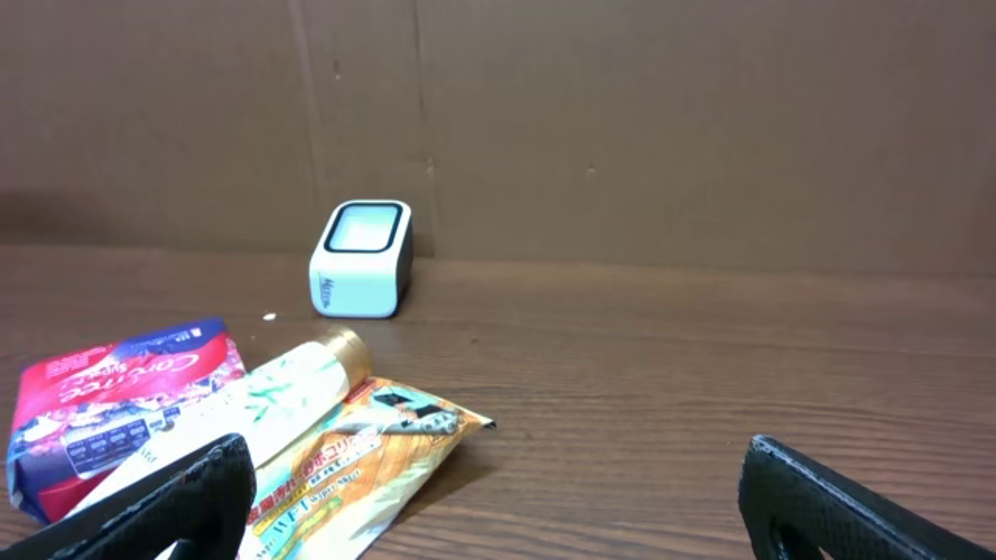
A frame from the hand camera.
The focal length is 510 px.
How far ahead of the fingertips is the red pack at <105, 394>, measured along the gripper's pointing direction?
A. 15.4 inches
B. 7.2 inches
B. 7.2 inches
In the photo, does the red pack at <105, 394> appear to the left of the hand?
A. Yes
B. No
A. Yes
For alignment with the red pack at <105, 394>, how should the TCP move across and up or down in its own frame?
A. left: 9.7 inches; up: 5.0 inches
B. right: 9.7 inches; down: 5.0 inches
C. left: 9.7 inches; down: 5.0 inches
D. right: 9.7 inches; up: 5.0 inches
C. left: 9.7 inches; down: 5.0 inches
